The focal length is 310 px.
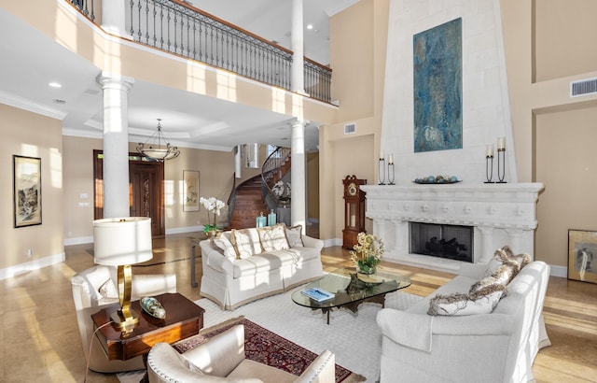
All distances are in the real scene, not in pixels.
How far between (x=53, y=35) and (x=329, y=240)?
7.00 metres

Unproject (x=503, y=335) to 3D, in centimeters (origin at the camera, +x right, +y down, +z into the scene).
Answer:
(128, 90, 191)

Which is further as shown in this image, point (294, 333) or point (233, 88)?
point (233, 88)

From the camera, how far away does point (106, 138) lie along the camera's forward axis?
15.0 ft

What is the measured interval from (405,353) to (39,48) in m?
5.11

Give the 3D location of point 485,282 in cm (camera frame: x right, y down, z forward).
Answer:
(148, 72, 242)

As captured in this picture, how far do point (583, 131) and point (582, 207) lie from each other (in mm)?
1323

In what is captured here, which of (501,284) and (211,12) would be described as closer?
(501,284)

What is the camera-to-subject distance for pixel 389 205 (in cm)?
700

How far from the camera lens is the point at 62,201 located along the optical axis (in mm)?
7652

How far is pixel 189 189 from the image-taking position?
35.8 feet

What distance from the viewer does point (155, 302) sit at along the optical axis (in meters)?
2.43

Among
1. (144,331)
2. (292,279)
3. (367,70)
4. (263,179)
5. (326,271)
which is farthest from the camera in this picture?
(263,179)

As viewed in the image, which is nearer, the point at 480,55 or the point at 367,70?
the point at 480,55

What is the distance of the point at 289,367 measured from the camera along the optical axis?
9.07 feet

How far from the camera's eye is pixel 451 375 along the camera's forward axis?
206 cm

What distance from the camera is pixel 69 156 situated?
27.6 feet

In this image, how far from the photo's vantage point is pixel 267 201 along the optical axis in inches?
438

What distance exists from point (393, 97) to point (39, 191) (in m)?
8.01

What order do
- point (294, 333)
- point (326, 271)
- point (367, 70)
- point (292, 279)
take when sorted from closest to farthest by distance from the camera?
1. point (294, 333)
2. point (292, 279)
3. point (326, 271)
4. point (367, 70)

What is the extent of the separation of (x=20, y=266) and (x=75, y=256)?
1295 mm

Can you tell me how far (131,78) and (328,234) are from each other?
5.95 meters

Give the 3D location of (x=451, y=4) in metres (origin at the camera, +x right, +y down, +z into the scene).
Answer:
(3.19, -3.89, 6.38)
